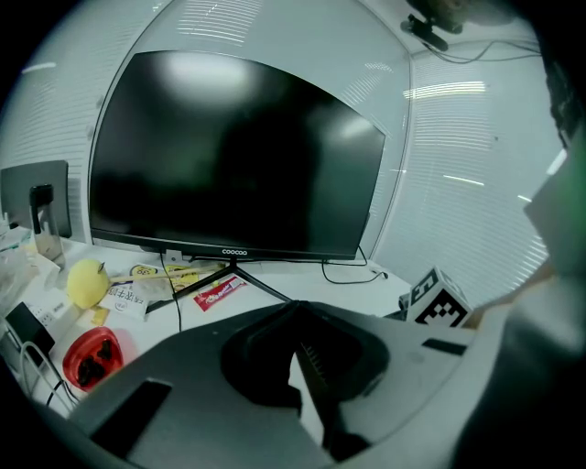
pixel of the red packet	(217,291)
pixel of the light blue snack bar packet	light blue snack bar packet not visible
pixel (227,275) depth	303 mm
